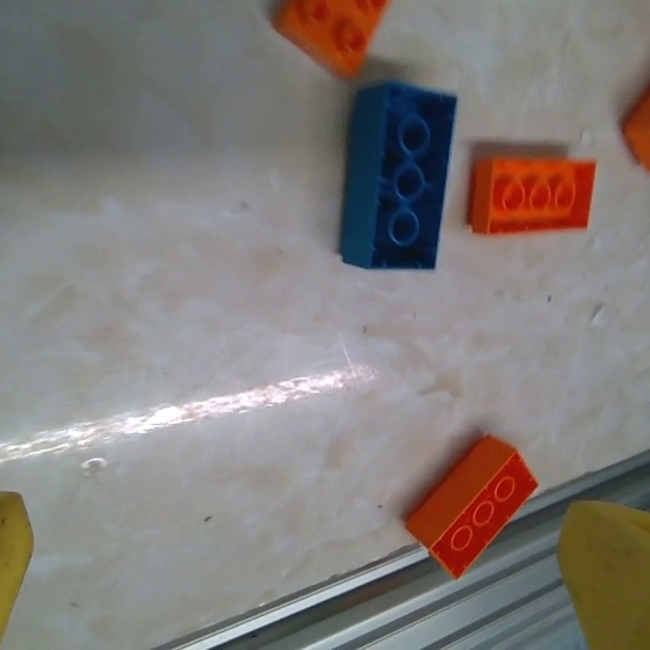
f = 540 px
The sideways and vertical offset from the gripper's axis to the blue lego is 0.037 meters to the right and 0.052 meters up.
Measured from the camera, the blue lego is 0.186 meters away.
